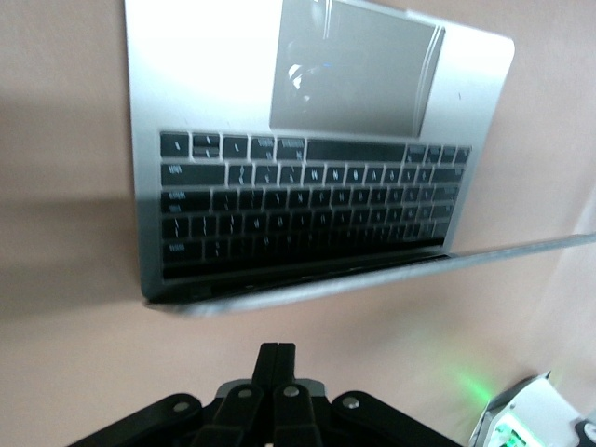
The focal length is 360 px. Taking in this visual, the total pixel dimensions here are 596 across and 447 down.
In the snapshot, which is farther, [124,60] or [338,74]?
[338,74]

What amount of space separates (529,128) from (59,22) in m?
0.407

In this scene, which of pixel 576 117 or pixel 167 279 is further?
pixel 576 117

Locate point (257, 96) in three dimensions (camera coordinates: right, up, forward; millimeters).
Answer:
(-28, 85, 232)

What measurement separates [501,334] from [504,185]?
0.897 feet

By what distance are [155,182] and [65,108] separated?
0.060m

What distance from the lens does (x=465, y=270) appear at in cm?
43.1

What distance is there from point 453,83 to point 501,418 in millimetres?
613

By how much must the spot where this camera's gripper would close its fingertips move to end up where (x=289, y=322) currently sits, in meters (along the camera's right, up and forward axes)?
(-0.001, -0.026, 0.170)

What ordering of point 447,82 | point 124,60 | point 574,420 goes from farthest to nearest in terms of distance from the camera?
point 574,420
point 447,82
point 124,60

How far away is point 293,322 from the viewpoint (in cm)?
33.7

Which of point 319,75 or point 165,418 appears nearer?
point 165,418

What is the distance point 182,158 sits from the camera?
0.746ft

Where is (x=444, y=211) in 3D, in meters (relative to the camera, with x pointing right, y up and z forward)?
(0.145, 0.016, 0.362)

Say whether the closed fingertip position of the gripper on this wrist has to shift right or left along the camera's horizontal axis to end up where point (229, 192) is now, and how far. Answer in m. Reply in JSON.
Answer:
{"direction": "left", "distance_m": 0.039}

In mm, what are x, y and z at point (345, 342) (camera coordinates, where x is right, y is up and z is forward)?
(47, -122, 384)

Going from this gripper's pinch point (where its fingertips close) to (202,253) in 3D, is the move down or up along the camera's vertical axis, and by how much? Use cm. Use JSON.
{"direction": "up", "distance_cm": 4.3}

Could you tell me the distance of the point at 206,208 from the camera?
247mm

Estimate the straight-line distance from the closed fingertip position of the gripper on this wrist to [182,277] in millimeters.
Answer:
125

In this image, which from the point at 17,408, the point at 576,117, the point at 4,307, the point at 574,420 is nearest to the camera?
the point at 4,307

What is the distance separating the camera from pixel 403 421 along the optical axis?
10.0 centimetres

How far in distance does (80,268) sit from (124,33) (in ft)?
0.470

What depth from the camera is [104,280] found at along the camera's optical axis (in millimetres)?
240

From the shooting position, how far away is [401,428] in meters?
0.097

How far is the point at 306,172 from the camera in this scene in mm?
271

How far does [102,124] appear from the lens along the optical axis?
0.203 metres

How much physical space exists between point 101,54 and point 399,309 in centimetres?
35.6
